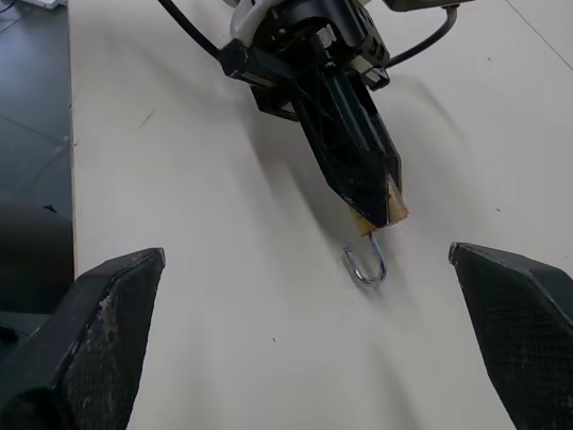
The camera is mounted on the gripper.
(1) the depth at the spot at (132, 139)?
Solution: 245 millimetres
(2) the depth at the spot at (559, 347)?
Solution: 66 millimetres
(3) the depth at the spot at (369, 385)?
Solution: 188 millimetres
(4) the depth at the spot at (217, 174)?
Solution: 239 millimetres
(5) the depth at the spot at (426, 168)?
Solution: 265 millimetres
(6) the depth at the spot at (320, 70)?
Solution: 184 millimetres
